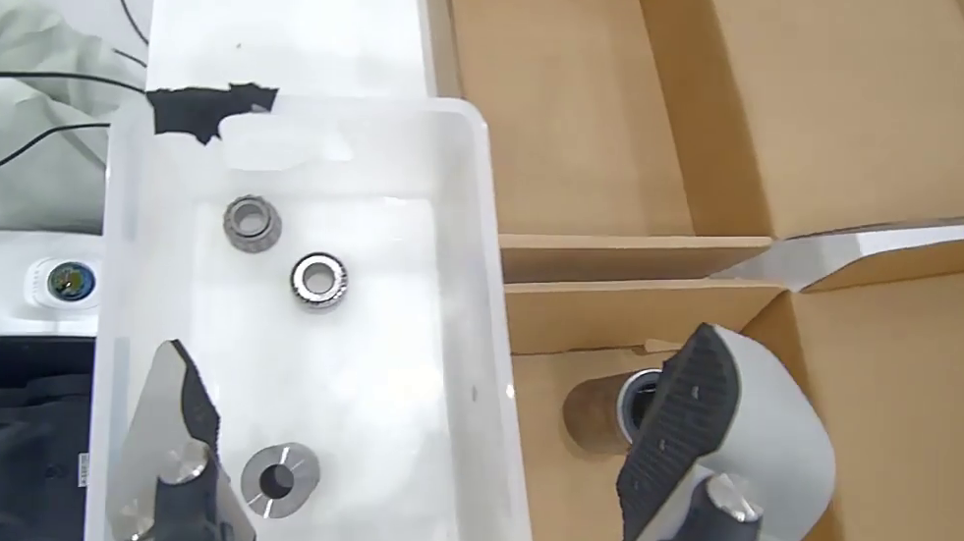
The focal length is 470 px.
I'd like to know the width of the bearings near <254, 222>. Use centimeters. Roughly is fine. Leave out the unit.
4
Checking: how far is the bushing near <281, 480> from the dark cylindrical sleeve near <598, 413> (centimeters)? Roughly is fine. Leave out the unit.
19
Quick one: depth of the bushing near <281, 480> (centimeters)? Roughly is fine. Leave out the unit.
26
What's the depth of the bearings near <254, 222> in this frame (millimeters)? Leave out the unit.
324
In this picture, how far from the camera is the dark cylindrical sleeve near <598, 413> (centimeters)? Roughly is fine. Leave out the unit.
28
